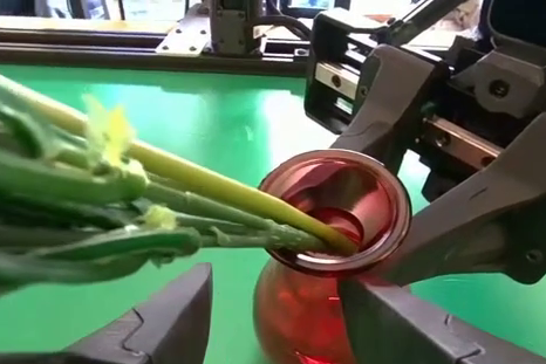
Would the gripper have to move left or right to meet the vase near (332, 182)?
right

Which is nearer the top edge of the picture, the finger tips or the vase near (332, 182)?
the vase near (332, 182)

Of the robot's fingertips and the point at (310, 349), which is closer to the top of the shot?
the robot's fingertips

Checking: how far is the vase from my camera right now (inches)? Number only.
4.4

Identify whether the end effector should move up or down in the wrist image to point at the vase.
up

